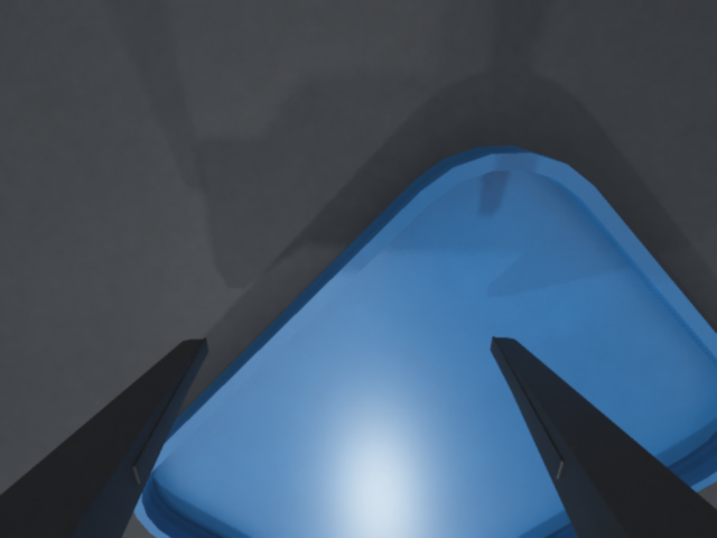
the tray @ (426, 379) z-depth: 147 millimeters
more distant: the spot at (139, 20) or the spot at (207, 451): the spot at (207, 451)
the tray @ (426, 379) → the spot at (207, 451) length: 90 millimeters
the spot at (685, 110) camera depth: 114 millimeters
